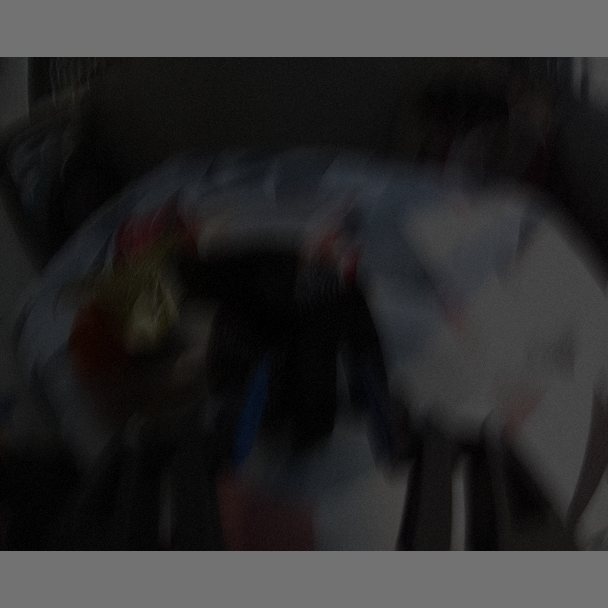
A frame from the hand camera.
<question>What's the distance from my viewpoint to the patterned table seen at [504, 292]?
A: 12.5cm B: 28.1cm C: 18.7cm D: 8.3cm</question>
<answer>C</answer>
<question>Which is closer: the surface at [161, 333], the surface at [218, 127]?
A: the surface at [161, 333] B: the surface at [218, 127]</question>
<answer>A</answer>
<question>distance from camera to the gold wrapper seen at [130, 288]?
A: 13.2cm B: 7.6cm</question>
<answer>A</answer>
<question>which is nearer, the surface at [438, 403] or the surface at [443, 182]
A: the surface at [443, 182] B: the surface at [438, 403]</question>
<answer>B</answer>
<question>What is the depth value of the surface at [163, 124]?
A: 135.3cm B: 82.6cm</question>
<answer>B</answer>
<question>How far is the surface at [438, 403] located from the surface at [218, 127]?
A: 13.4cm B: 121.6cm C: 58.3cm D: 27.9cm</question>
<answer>B</answer>
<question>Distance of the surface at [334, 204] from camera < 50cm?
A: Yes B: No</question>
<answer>A</answer>
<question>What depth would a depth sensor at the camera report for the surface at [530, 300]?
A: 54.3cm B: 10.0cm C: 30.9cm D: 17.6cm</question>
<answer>D</answer>
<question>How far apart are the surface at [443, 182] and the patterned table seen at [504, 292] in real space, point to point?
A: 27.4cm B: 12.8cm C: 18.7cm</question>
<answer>A</answer>
